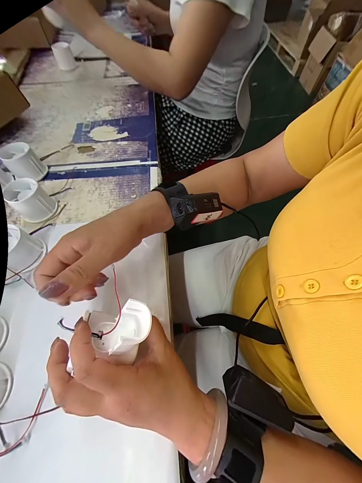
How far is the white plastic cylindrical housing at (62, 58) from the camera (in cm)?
58.1
